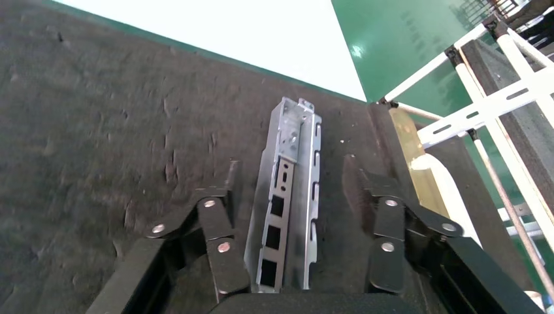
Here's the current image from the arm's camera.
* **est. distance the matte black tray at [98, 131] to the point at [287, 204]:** 11.1 centimeters.
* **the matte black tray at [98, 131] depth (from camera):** 14.2 centimeters.
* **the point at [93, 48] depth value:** 16.0 centimeters.
